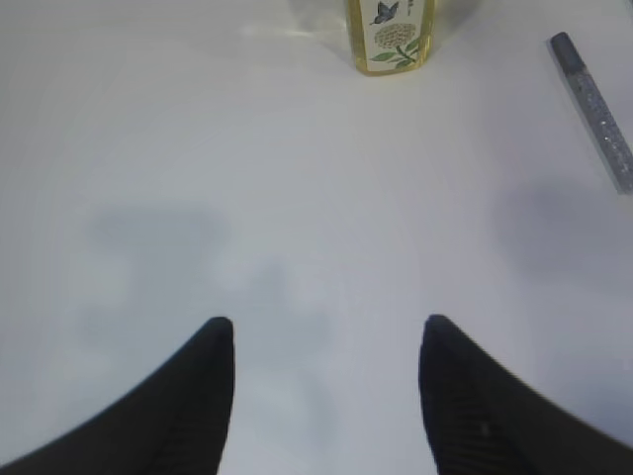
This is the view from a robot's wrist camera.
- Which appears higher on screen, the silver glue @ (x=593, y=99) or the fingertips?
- In the frame, the silver glue @ (x=593, y=99) appears higher than the fingertips.
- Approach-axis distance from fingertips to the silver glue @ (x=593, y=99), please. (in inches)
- Looking down the gripper's axis, the fingertips are behind the silver glue @ (x=593, y=99) by 10.2 inches.
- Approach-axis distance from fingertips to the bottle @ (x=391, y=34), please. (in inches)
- Looking down the gripper's axis, the fingertips are behind the bottle @ (x=391, y=34) by 10.5 inches.
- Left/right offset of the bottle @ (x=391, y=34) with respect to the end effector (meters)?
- The sideways correction needed to align the end effector with the bottle @ (x=391, y=34) is 0.048 meters to the right.
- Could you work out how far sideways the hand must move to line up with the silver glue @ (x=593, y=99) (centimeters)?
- Laterally, the silver glue @ (x=593, y=99) lies away from the gripper tips by 19.3 centimeters to the right.
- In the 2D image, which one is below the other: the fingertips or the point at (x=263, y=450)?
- In the 2D image, the point at (x=263, y=450) is below the fingertips.
